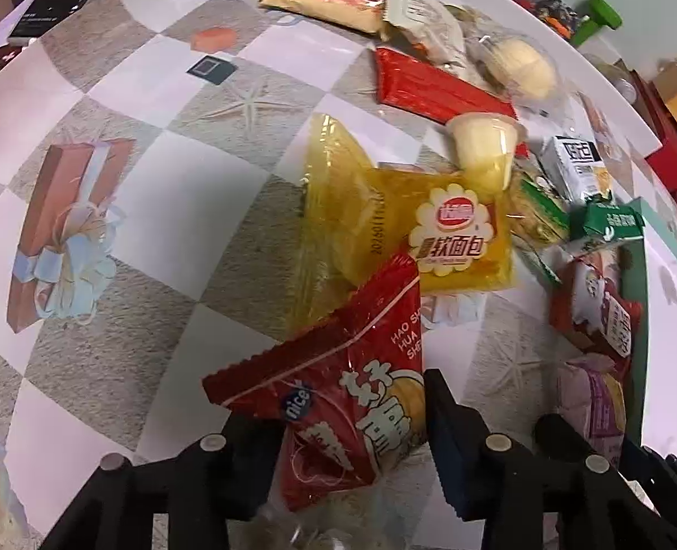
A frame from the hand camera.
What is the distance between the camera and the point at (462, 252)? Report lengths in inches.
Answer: Around 4.9 in
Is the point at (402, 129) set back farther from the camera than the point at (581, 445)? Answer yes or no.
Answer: Yes
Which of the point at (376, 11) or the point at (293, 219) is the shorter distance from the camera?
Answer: The point at (293, 219)
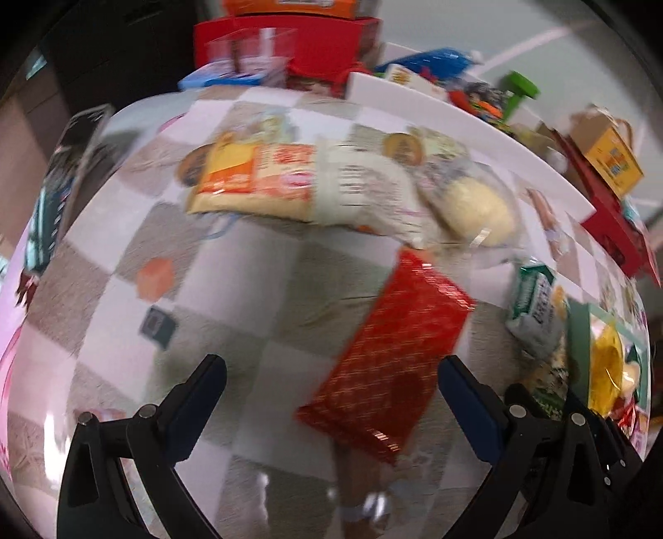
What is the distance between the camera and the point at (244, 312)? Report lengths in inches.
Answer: Around 5.4 in
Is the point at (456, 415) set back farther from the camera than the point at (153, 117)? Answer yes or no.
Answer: No
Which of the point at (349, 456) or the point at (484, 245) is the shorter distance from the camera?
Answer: The point at (349, 456)
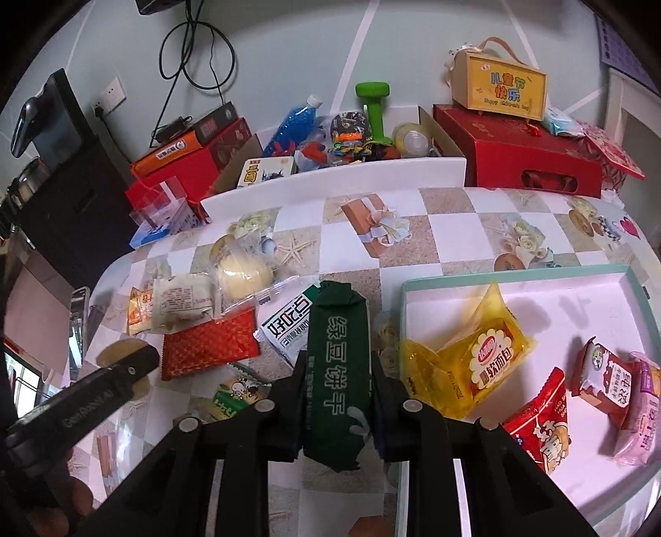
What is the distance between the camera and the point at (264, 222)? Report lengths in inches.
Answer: Around 12.4 in
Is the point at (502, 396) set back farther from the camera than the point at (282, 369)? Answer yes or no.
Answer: No
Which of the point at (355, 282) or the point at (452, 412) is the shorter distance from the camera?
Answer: The point at (452, 412)
